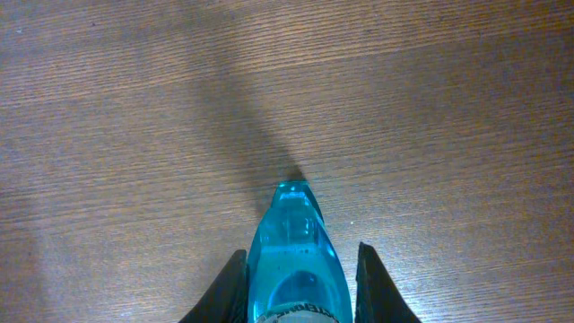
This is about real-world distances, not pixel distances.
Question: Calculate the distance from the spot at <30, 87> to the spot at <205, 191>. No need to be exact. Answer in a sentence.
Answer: Between the spot at <30, 87> and the spot at <205, 191>, the distance is 0.16 metres.

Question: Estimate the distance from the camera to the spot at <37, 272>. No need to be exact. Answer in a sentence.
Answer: As far as I can tell, the spot at <37, 272> is 0.23 metres from the camera.

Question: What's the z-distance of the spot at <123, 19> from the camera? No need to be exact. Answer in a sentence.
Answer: The spot at <123, 19> has a depth from the camera of 0.22 metres.

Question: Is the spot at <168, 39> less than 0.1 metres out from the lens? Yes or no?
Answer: No.

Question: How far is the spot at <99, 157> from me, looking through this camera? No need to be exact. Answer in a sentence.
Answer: The spot at <99, 157> lies at roughly 0.23 metres from the camera.

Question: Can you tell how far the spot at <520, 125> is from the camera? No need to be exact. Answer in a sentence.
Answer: From the lens, the spot at <520, 125> is about 0.22 metres away.

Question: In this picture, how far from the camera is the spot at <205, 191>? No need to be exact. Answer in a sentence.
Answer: As far as I can tell, the spot at <205, 191> is 0.23 metres from the camera.

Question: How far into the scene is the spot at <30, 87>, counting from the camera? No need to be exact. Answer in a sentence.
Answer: Looking through the camera, the spot at <30, 87> is about 0.23 metres away.

